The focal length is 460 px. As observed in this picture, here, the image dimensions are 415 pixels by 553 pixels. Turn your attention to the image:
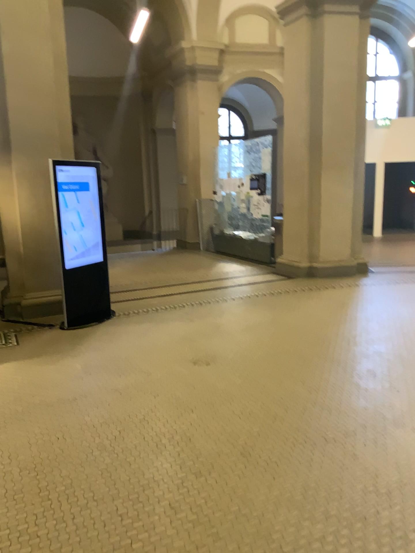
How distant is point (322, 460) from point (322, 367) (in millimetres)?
1328

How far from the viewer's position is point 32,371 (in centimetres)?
384

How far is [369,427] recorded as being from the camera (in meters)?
2.83

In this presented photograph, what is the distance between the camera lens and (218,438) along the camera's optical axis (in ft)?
9.00

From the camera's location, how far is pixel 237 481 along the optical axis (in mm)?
2342

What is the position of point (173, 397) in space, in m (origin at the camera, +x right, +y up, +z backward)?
(-0.24, -0.92, -3.30)

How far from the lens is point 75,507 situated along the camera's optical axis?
2.18m

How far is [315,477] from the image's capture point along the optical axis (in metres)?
2.36

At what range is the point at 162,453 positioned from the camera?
261 cm

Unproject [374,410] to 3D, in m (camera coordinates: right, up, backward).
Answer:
(1.12, -0.93, -3.05)

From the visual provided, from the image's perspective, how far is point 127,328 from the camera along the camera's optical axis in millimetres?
4957

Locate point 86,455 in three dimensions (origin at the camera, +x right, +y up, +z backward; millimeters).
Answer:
(-684, -1055, -2600)

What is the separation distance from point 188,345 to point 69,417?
154cm

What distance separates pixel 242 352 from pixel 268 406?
1.05 m

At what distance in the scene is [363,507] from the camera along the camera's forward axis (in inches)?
84.1

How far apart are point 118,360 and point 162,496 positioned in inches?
74.9
